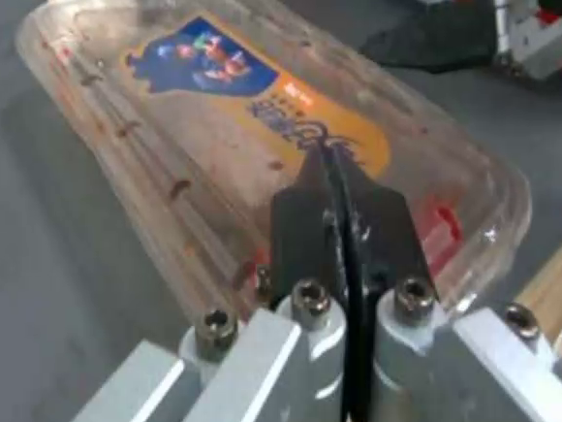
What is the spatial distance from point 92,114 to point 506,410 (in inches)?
7.08

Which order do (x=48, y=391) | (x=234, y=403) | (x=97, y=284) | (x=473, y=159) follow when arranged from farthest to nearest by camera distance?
(x=473, y=159) > (x=97, y=284) > (x=48, y=391) > (x=234, y=403)

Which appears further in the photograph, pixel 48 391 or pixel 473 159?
pixel 473 159

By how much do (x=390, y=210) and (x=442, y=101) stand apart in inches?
5.18

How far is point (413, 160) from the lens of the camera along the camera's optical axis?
0.214 m

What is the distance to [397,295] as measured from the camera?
97 mm

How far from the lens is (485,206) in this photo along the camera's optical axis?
197 millimetres

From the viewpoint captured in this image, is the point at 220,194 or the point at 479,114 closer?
the point at 220,194

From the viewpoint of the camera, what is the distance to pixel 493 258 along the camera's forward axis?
7.06 inches

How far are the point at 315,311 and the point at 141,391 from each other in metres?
0.035

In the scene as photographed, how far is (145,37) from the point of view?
0.240 meters

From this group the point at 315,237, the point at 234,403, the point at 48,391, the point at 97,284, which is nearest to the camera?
the point at 234,403

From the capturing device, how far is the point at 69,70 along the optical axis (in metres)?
0.215

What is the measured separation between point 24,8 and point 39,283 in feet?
0.599

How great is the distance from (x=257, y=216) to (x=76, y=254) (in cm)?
6.7

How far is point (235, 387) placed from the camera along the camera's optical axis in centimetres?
7.8

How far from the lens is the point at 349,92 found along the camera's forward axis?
9.46 inches

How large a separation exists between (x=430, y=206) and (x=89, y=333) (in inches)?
5.28

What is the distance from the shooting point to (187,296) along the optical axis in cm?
16.1

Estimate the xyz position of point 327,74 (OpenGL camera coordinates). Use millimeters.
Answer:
(25, 54, -246)

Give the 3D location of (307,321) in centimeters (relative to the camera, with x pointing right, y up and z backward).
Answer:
(0.5, -1.7, -9.6)

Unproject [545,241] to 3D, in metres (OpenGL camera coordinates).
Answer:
(0.105, -0.009, -0.186)

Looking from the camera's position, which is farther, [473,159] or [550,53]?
[473,159]
